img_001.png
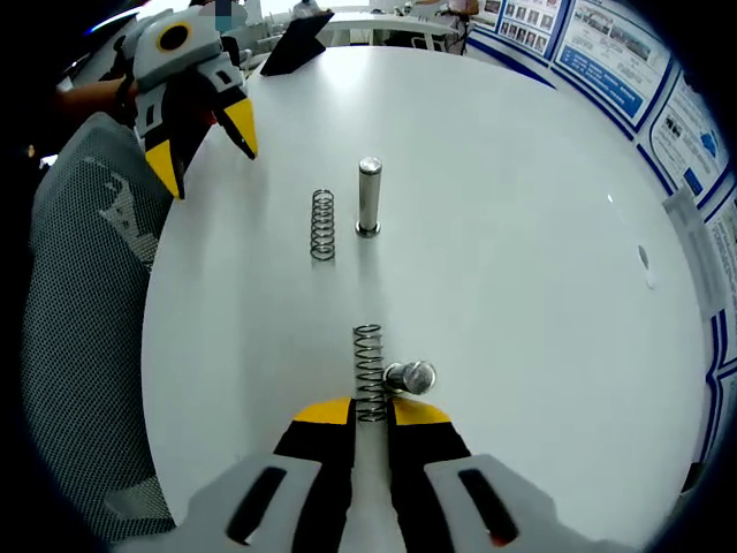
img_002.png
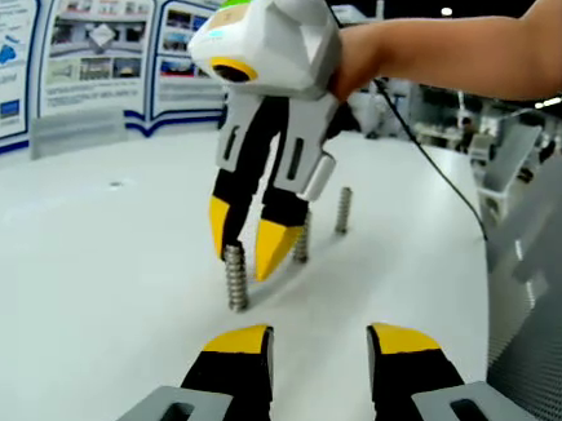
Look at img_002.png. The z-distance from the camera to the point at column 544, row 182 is 0.233 m.
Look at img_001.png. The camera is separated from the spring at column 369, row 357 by 0.132 m.
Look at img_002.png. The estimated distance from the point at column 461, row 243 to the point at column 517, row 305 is 0.152 m.
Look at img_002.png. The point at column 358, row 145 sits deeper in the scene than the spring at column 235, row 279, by 0.946 m.
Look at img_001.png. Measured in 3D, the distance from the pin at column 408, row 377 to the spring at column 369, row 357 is 0.059 m.
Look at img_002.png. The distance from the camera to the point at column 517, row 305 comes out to 0.175 m.
